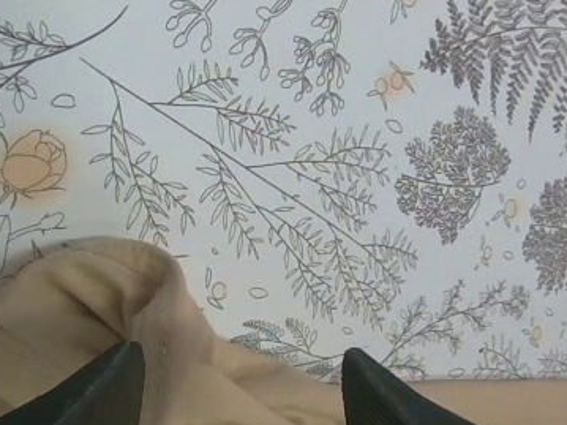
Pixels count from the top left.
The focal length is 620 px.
**Determine whether point (193, 293) or point (482, 329) is closer to the camera. Reply in plain English.**
That's point (193, 293).

**what depth is point (321, 244) at
Give it in centimetres. Reply in plain English.**
Close to 23.7 cm.

**Less than 30 cm from the camera: is that where point (123, 206) is? True or false?**
True.

**Depth estimate for point (183, 392), please. Give it in centimetres. Reply in plain English.**
18.4 cm from the camera.

**From the camera, how far is point (439, 199)? Give it in centimetres. Reply in plain English.**
About 27.5 cm.

